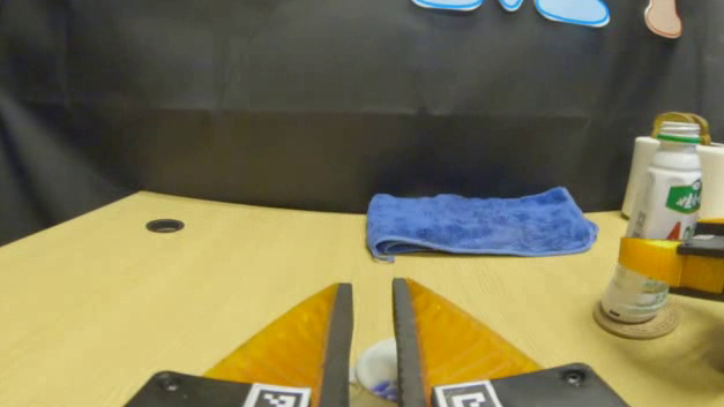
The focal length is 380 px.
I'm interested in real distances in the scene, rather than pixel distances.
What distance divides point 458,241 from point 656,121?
1.491 ft

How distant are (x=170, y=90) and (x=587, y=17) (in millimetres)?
779

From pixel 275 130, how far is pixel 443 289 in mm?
396

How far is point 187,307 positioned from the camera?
1.019 feet

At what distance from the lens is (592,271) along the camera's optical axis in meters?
0.40

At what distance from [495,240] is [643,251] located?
259 mm

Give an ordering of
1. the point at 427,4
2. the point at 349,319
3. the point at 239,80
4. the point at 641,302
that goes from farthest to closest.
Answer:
the point at 239,80 > the point at 427,4 > the point at 641,302 > the point at 349,319

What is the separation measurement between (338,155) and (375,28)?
9.82 inches

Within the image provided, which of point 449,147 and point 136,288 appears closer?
point 136,288

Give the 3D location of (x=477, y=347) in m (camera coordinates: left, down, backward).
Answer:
(-0.034, 0.052, -0.101)

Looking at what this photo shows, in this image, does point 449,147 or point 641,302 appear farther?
point 449,147

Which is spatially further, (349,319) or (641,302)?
(641,302)

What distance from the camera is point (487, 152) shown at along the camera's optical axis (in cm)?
60.1

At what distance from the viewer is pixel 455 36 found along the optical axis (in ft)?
1.72

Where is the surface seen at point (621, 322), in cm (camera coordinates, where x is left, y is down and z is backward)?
(-23.1, 14.2, -25.9)

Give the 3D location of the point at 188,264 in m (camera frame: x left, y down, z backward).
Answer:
(0.203, 0.093, -0.401)

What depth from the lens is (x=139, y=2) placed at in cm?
48.3

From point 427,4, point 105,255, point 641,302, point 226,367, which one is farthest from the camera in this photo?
point 427,4

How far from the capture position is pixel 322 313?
12.6cm

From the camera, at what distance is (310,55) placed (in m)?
0.54

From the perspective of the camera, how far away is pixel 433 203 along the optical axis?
59.2 cm

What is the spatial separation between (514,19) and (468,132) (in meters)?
0.24

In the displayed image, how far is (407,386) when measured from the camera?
0.08 m
